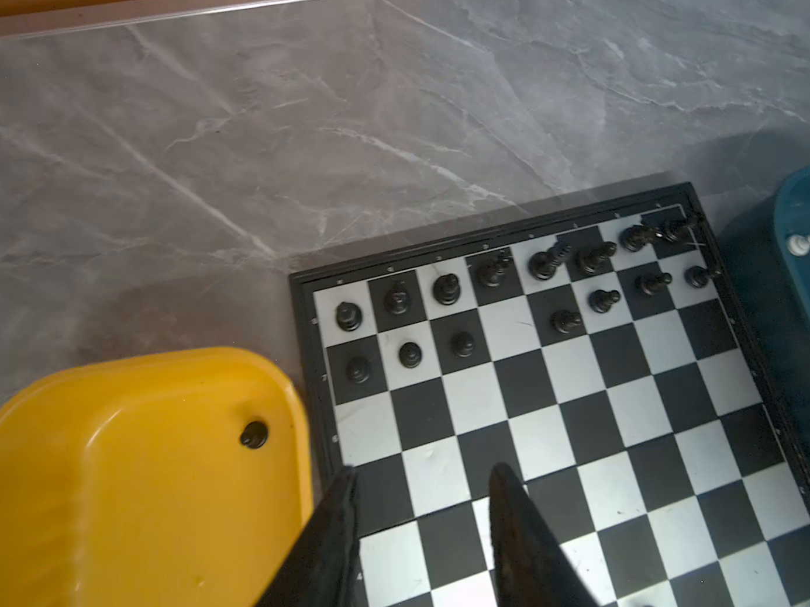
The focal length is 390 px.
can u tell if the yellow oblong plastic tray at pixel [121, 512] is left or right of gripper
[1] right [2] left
[2]
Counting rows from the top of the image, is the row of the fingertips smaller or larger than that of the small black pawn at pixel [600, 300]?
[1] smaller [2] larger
[2]
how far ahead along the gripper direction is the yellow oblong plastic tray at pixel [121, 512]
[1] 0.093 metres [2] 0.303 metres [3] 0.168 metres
[1]
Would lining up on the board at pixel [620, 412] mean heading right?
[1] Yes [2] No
[1]
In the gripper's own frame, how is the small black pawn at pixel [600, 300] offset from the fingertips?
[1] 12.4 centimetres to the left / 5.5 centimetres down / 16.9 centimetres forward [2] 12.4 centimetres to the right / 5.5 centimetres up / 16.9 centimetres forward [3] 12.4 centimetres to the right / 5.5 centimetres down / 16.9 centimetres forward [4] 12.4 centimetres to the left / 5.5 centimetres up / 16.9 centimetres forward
[3]
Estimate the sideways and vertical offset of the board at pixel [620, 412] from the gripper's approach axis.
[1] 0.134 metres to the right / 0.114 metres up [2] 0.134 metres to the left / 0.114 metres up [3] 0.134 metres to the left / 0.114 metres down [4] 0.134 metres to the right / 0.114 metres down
[4]
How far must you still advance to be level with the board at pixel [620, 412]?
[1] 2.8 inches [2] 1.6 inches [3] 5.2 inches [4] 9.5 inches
[3]
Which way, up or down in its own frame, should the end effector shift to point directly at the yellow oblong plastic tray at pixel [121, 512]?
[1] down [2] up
[1]
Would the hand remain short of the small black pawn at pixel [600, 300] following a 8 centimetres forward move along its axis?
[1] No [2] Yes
[2]
